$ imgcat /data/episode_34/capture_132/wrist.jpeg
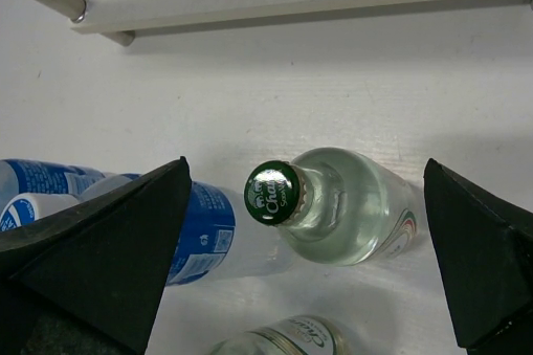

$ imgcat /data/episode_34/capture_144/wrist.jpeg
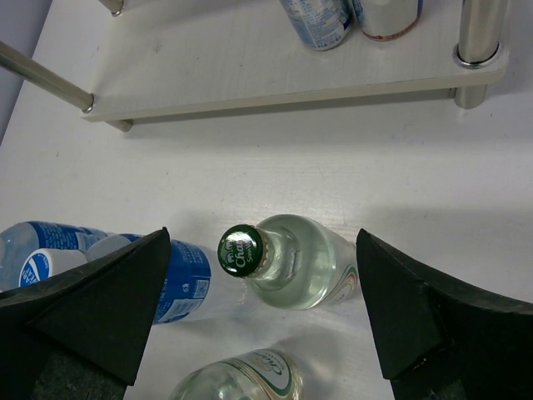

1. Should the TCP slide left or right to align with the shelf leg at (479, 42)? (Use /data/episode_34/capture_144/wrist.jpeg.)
Right
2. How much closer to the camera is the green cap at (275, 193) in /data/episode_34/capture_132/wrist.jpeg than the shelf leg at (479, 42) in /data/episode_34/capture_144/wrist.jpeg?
1.8 inches
